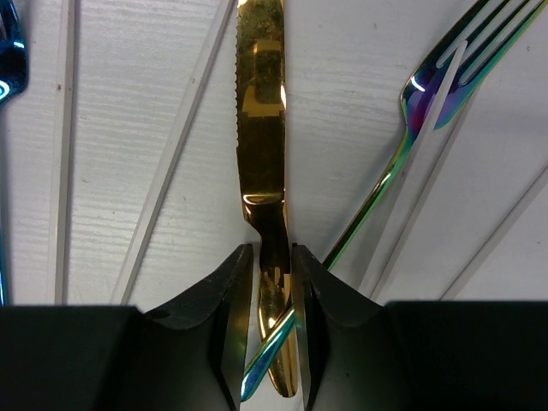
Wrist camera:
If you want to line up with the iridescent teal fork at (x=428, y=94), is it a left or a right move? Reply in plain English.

Confirmed: right.

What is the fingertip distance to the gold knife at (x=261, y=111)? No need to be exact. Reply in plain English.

Around 60 mm, I'd say.

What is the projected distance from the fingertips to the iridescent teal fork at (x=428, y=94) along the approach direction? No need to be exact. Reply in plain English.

32 mm along the approach axis.

